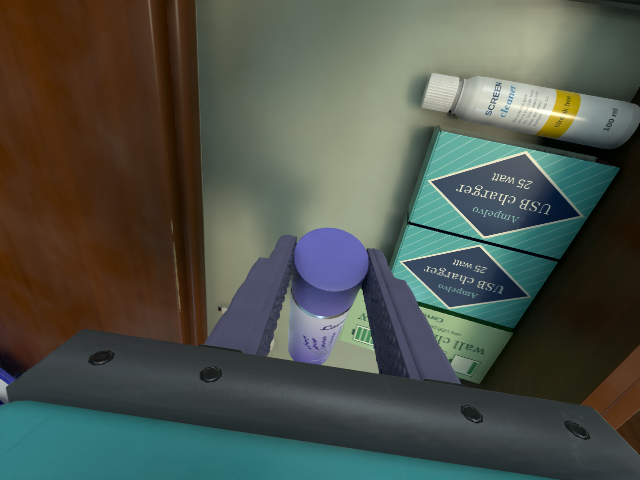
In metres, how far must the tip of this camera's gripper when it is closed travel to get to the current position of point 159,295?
0.118

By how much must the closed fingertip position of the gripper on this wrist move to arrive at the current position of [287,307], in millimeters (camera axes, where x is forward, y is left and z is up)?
(247, 54, -87)

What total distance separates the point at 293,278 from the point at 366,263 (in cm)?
4.6

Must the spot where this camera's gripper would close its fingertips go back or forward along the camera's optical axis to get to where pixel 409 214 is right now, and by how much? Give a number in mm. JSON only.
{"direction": "forward", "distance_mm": 104}

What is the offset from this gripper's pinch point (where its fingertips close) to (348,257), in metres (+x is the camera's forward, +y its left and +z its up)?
(-0.022, -0.011, 0.002)

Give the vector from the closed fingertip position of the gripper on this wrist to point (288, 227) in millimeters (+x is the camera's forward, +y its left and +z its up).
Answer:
(183, 46, 28)

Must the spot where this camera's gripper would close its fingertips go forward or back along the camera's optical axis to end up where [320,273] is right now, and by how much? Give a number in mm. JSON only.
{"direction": "back", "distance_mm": 31}

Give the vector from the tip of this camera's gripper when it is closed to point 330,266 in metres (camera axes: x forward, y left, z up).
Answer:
(-0.027, 0.000, -0.003)

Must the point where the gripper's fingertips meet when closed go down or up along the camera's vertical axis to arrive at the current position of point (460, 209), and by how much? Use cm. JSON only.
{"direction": "up", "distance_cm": 4.1}

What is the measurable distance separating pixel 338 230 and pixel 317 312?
5.4cm

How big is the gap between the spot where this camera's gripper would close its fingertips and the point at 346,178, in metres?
0.159

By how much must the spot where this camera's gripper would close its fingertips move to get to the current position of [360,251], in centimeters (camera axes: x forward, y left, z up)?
(-1.9, -1.9, 0.5)

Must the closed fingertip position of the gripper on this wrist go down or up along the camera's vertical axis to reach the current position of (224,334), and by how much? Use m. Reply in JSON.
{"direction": "down", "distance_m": 0.017}

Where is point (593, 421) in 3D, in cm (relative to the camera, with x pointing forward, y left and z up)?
(7.2, -6.4, -4.3)

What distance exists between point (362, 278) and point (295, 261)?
0.132 ft

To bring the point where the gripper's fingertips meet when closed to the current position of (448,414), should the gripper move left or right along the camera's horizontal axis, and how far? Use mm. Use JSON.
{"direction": "right", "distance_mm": 22}

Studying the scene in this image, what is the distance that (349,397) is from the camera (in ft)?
0.222

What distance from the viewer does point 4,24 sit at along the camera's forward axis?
0.481ft

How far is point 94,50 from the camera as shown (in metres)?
0.141

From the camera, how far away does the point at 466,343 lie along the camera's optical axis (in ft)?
1.151
